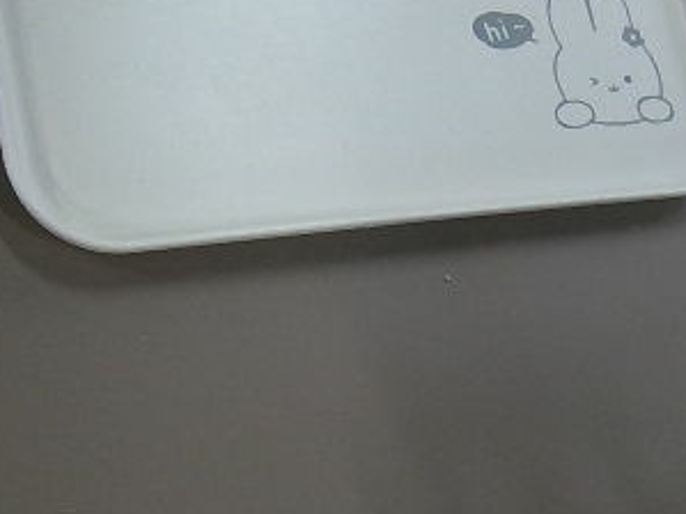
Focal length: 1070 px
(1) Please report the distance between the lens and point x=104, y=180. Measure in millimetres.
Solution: ~363 mm
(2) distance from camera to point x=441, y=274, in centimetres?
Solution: ~40.1 cm
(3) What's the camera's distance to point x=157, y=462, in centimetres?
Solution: ~34.2 cm
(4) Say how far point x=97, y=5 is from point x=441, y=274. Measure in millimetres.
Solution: ~155 mm
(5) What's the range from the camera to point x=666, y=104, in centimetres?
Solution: ~46.3 cm
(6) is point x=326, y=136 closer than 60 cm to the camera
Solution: yes
